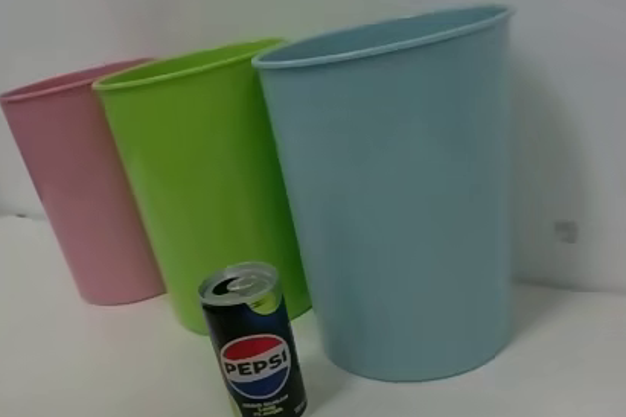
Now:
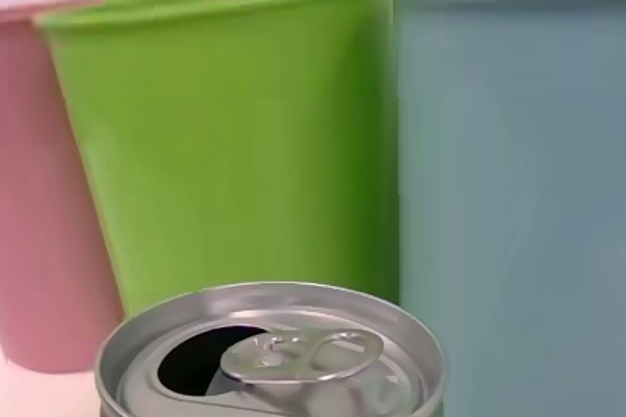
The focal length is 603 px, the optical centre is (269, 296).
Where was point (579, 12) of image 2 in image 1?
[297, 78]
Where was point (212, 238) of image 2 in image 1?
[193, 197]
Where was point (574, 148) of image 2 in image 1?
[313, 130]
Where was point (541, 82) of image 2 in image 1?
[295, 105]
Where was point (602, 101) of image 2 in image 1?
[314, 110]
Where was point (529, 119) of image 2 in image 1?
[296, 120]
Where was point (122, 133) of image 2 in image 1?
[142, 144]
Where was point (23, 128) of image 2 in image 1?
[90, 148]
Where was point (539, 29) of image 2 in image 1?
[288, 85]
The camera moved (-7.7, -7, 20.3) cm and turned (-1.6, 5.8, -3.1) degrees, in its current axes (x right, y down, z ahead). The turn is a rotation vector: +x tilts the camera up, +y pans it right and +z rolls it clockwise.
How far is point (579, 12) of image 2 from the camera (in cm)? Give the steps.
In image 1: (297, 78)
Lens distortion: small
Corrected for the turn = (297, 78) rotated by (1.6, -5.8, 3.1) degrees = (248, 59)
Parallax in x = 248 - 579 = -331 px
Pixels from centre = 248 - 269 = -21 px
Depth = (focal length * move right - pixels from centre * move ahead) / parallax = (603 * (-7.7) - (-21) * 20.3) / (-331) = (-4643.1 - (-426.3)) / (-331) = -4216.8 / (-331) = 12.7 cm
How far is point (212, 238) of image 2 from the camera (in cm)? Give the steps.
In image 1: (193, 197)
Lens distortion: small
Corrected for the turn = (193, 197) rotated by (1.6, -5.8, 3.1) degrees = (136, 172)
Parallax in x = 136 - 212 = -76 px
Pixels from centre = 136 - 269 = -133 px
Depth = (focal length * move right - pixels from centre * move ahead) / parallax = (603 * (-7.7) - (-133) * 20.3) / (-76) = (-4643.1 - (-2699.9)) / (-76) = -1943.2 / (-76) = 25.6 cm
